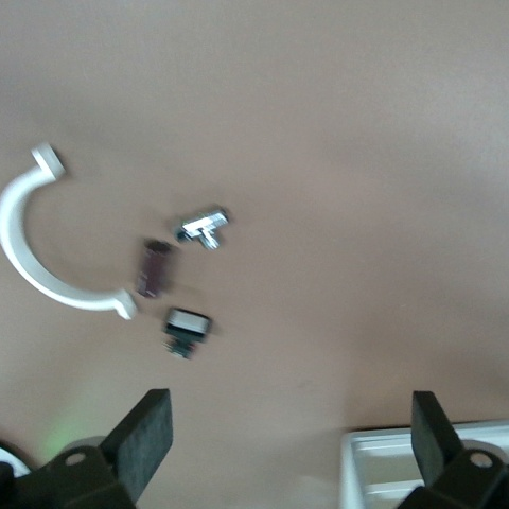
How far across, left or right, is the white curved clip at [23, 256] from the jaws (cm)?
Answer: 31.4 cm left
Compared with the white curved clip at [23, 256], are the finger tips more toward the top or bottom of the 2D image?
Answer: bottom
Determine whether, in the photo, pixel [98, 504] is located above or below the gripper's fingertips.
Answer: below
